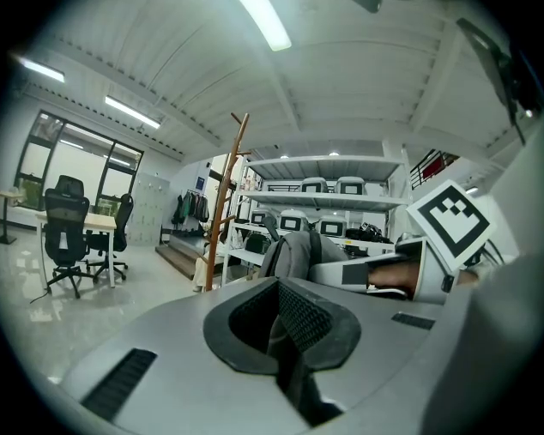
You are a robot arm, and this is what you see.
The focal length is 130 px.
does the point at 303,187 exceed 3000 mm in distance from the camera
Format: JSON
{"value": false}
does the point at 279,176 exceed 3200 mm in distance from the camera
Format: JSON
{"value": false}
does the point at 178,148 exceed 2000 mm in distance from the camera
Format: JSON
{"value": true}
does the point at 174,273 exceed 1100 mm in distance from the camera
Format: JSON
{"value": true}
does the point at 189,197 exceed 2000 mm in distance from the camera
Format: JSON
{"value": true}
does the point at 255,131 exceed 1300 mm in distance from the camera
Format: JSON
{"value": true}
